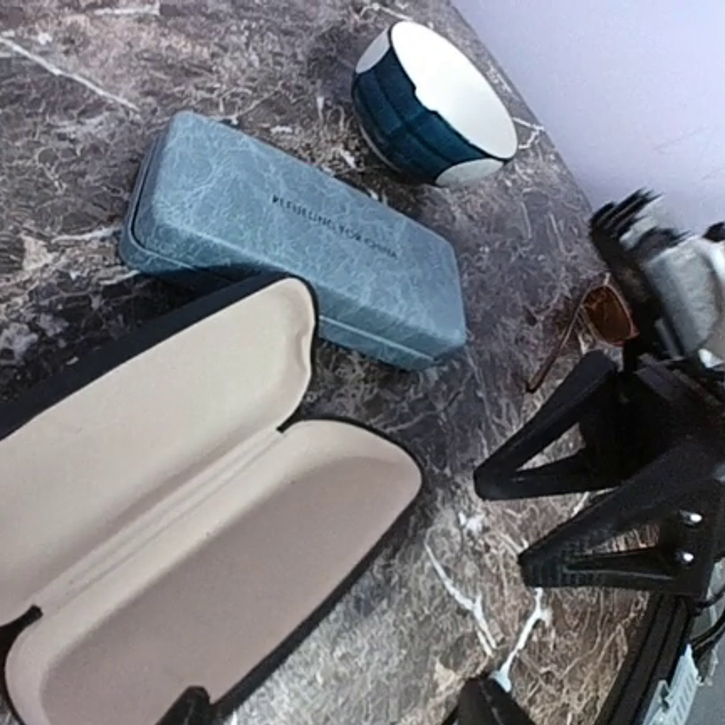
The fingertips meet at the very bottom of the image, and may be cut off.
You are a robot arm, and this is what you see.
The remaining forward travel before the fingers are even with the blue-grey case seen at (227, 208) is 15.1 cm.
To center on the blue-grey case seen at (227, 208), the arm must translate left.
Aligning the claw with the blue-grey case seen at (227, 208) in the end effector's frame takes 4.1 cm to the left and 7.1 cm up.
